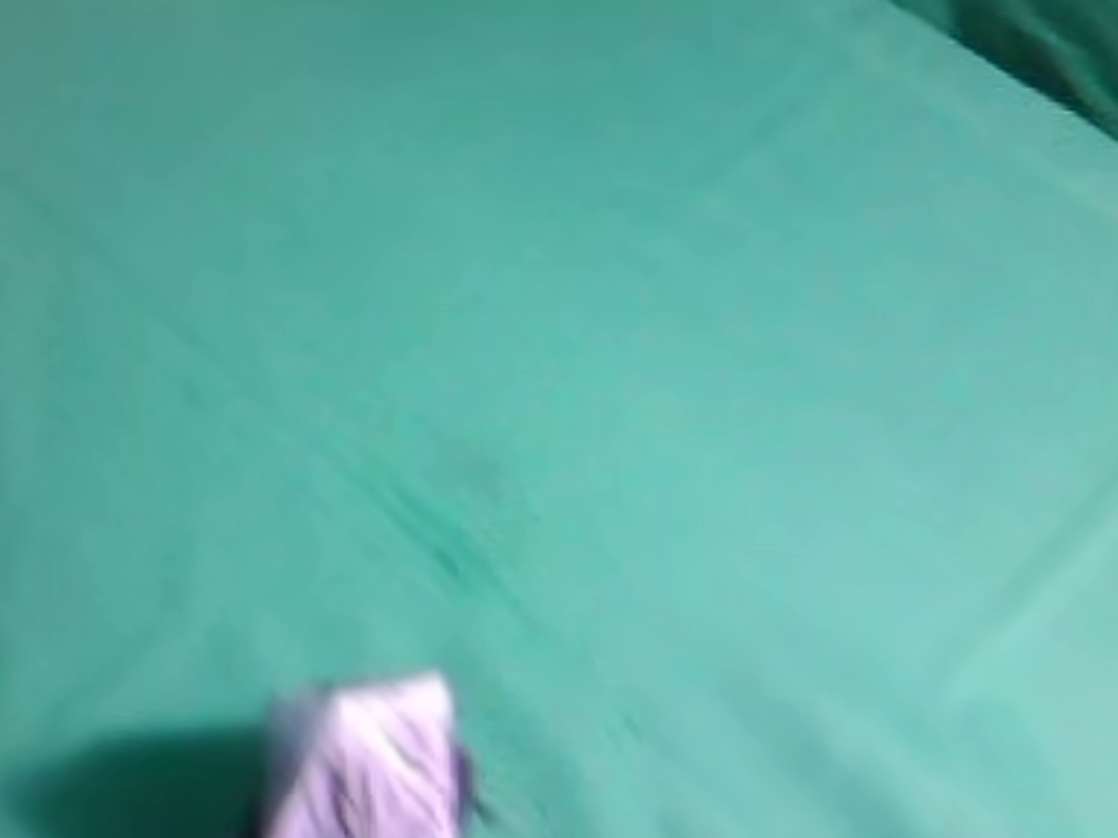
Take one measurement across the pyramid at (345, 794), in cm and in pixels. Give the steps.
Physical size: about 6.3 cm
Edge pixels: (266, 785), (466, 808)
Size in the image = sqrt((466 - 266)^2 + (808 - 785)^2) = 201 px
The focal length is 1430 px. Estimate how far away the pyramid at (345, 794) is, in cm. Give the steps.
Depth = focal length * physical size / size in the image = 1430 * 6.3 / 201 = 44.8 cm
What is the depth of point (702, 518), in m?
0.576
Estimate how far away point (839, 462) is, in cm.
58.5
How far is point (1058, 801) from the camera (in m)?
0.520
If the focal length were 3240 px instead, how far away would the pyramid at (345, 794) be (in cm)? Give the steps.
Depth = focal length * physical size / size in the image = 3240 * 6.3 / 201 = 101.6 cm
